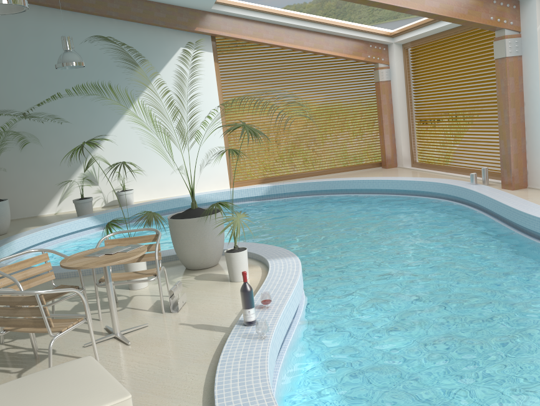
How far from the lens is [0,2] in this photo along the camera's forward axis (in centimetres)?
481

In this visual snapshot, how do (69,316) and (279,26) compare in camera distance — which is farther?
(279,26)

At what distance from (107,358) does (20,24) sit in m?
10.1

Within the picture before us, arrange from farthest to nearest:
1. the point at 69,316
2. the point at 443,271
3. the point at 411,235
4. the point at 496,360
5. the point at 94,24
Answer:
the point at 94,24 → the point at 411,235 → the point at 443,271 → the point at 69,316 → the point at 496,360

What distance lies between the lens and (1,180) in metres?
12.4

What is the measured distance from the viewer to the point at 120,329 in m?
4.76

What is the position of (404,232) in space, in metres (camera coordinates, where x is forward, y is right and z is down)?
(8.31, 2.03, 0.44)

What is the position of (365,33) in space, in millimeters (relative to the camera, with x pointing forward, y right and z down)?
(13080, 2267, -4035)

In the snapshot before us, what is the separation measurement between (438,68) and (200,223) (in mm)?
8199

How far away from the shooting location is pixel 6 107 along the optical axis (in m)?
12.2

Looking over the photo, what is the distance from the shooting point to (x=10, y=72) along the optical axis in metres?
12.1

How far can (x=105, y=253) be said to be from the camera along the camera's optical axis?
4.67 m

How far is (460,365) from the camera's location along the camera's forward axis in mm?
4080

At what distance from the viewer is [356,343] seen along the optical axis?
467 cm

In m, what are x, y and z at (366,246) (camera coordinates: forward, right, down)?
(7.74, 1.35, 0.61)

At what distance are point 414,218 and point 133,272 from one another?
525 cm

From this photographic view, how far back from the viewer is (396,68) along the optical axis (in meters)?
13.4

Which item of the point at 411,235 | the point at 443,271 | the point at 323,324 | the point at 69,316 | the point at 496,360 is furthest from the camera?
the point at 411,235

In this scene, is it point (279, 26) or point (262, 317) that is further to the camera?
point (279, 26)

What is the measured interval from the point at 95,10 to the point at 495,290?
1023 cm

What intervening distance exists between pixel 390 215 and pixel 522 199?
228 cm

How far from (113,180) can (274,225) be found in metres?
4.85
